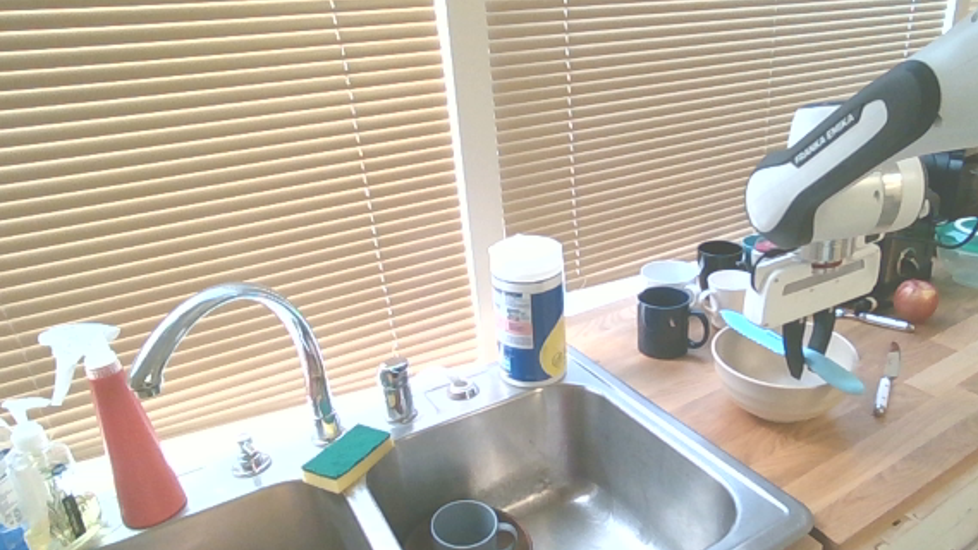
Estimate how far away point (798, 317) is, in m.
0.840
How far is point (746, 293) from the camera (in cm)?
81.3
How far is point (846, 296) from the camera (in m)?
0.859
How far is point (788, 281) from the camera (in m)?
0.804
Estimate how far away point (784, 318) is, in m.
0.819
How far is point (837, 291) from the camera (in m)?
0.848
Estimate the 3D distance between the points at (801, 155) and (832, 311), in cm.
31.8
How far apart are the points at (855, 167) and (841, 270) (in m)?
0.307
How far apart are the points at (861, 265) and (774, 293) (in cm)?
14.8
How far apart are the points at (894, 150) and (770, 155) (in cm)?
15.4
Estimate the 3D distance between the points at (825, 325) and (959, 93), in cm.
43.0
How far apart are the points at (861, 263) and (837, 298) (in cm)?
5.4
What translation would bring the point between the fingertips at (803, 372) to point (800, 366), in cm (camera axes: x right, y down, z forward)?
-1.4, -1.0, -2.5
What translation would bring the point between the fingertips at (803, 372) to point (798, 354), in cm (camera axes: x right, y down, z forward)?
-1.9, -2.6, -3.5
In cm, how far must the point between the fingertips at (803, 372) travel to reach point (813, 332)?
5.5
